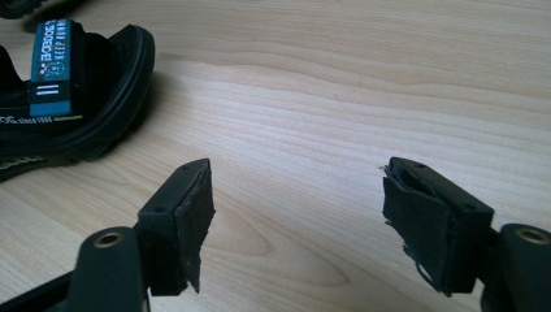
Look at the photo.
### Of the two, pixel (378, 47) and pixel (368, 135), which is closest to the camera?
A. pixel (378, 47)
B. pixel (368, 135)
B

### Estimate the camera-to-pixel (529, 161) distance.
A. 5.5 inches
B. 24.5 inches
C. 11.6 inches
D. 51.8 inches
A

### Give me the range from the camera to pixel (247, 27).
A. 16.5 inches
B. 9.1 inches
B

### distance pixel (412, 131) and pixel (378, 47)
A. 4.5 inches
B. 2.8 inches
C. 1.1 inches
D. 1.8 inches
B

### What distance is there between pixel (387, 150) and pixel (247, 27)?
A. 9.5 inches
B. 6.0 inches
B

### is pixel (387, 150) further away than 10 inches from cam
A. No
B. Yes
A

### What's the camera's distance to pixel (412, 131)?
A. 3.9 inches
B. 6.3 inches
B

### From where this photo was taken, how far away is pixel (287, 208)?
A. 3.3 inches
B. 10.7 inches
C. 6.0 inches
C

